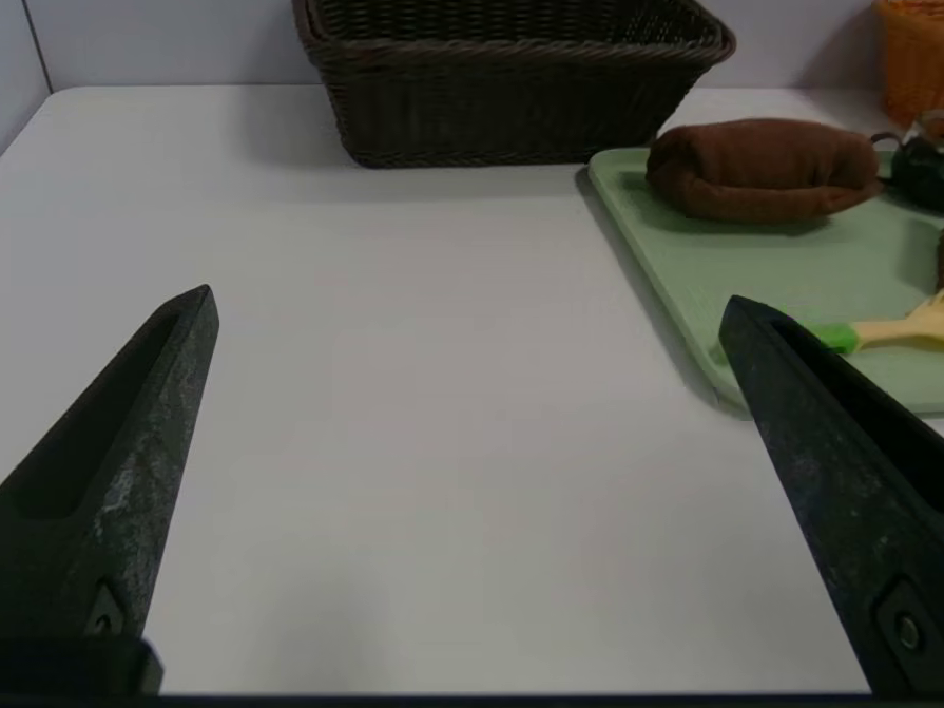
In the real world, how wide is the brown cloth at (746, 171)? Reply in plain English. Around 64mm, I'd say.
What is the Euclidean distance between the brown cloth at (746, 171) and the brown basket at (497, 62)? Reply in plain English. The distance is about 166mm.
